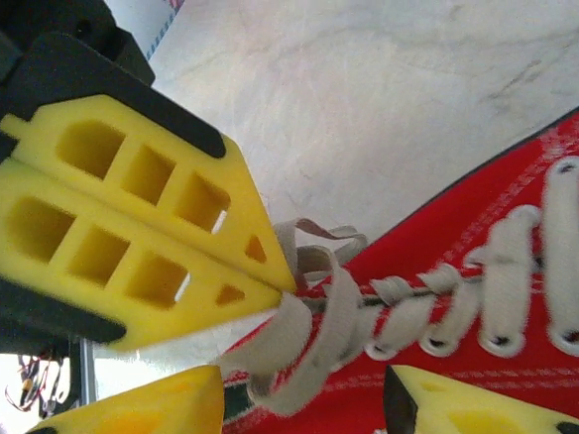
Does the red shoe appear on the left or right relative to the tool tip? right
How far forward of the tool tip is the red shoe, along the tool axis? 0.011m
